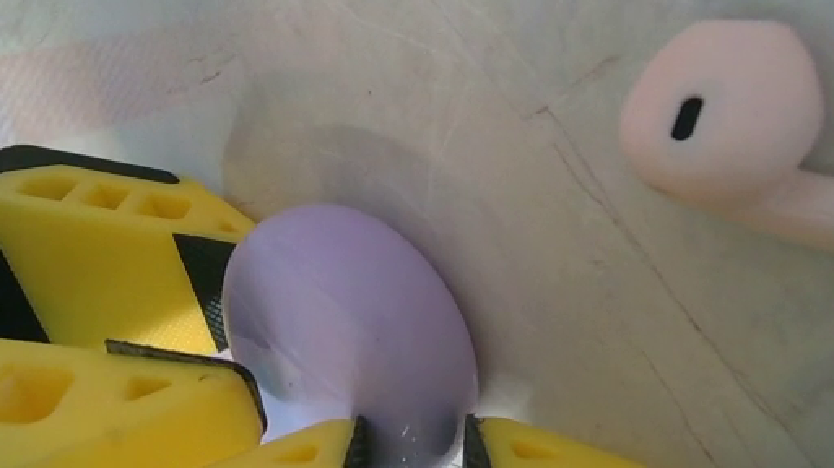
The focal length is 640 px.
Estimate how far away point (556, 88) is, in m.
0.07
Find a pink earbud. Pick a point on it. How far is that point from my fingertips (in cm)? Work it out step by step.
Where the fingertips would meet: at (415, 451), depth ≈ 9.3 cm
Pink earbud: at (722, 119), depth ≈ 5.0 cm
Forward = object depth - fingertip depth = 5.0 - 9.3 = -4.3 cm
Right of the fingertips ≈ 2.3 cm
Down from the fingertips ≈ -4.2 cm
Straight-line distance = sqrt(forward^2 + right^2 + down^2) = sqrt((-4.3)^2 + 2.3^2 + (-4.2)^2) = 6.4 cm
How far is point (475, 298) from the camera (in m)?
0.10
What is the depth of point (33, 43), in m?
0.21
